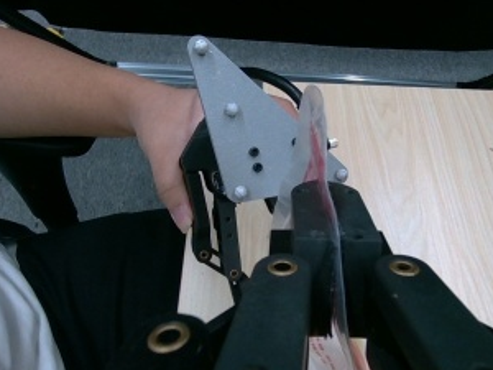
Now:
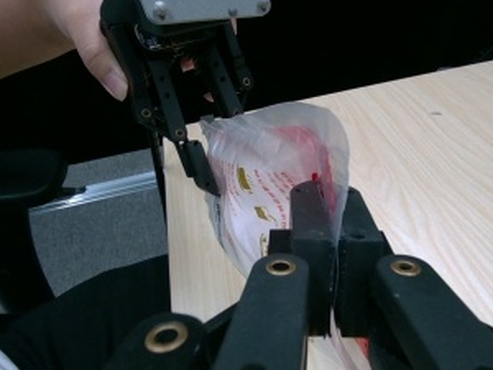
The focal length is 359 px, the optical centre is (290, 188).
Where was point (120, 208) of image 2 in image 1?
hidden
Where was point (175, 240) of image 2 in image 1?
hidden
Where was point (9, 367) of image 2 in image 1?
[33, 301]
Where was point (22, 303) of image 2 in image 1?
[46, 212]
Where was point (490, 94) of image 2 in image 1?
out of view
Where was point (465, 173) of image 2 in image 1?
out of view
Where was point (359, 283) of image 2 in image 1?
on the gripper
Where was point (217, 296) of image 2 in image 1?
[222, 300]
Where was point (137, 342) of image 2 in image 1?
on the gripper
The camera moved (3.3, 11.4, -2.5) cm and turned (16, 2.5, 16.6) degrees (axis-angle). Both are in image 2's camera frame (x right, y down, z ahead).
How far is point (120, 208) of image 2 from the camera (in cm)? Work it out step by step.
In image 1: hidden, so can't triangulate
Depth by eye ~ 127.2 cm
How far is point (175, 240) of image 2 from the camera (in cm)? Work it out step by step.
In image 1: hidden, so can't triangulate
Depth by eye ~ 37.0 cm
